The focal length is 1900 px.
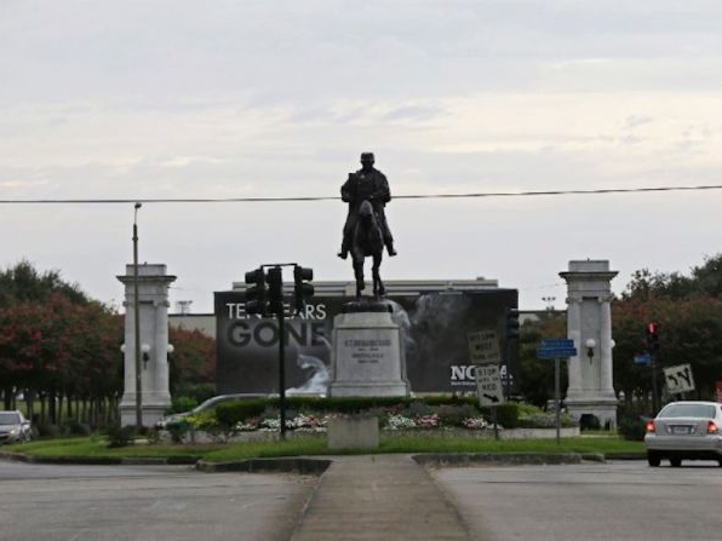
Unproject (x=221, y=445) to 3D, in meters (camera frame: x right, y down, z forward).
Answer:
(-3.33, 4.18, 45.13)

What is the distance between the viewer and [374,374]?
46.1 metres

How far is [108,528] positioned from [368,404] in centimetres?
2465

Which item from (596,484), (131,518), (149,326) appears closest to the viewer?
(131,518)

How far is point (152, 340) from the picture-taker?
239 feet

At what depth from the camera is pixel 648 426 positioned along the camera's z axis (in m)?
37.6

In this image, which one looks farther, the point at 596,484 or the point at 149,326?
the point at 149,326

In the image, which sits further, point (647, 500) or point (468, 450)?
point (468, 450)

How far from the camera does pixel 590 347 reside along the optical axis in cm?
7161

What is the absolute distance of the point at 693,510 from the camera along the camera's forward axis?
22.4 m

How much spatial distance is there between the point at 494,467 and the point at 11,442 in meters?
31.7

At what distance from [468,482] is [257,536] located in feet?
31.4

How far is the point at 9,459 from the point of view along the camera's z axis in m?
51.1

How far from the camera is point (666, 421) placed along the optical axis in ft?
121

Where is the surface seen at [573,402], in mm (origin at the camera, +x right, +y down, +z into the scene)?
(7942, 4933, 70744)

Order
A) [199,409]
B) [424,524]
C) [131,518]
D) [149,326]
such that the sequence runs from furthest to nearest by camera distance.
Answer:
[149,326], [199,409], [131,518], [424,524]

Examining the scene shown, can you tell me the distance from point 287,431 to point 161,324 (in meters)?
28.0

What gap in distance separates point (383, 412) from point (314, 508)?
2392 centimetres

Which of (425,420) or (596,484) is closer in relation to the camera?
(596,484)

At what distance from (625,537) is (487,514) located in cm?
297

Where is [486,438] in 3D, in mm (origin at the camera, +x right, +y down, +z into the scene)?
(2946, 3956, 44507)

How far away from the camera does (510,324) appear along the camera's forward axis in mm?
45782

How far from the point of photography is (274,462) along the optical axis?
33.7 meters
